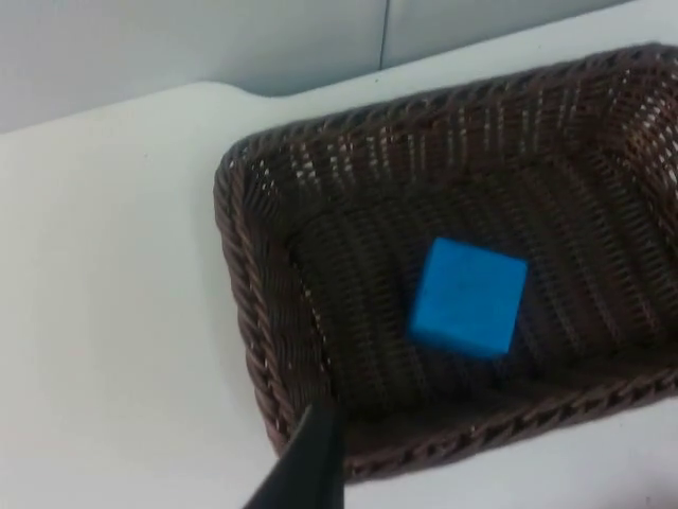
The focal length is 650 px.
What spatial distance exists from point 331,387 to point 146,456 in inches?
4.35

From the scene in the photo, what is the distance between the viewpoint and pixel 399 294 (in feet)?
1.259

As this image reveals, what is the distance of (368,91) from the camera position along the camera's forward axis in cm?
44.7

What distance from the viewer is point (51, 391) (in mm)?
379

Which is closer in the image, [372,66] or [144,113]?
[144,113]

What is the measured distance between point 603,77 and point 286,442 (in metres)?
0.268

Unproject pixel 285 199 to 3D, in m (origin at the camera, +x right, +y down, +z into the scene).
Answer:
(-0.034, -0.039, 0.382)

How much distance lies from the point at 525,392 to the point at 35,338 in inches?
11.13

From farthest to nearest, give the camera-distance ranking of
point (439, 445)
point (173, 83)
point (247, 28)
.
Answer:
point (173, 83), point (247, 28), point (439, 445)

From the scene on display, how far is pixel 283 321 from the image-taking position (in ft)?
1.116

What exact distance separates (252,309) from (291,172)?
90 mm

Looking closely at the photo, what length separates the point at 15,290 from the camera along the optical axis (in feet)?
1.306

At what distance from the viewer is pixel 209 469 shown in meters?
0.366

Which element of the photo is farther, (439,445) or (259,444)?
(259,444)

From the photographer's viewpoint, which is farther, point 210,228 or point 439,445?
point 210,228

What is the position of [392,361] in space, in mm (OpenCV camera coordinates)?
(28, 54, 371)

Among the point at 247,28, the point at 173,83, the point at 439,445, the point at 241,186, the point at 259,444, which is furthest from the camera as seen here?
the point at 173,83

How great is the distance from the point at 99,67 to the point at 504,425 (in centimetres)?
31.1

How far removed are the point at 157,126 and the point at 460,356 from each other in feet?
0.812

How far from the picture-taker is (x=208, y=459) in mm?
368

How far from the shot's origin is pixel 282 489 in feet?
0.266

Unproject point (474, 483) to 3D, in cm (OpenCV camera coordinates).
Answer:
(7.3, 12.1, 36.5)

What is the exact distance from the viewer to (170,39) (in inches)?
15.53
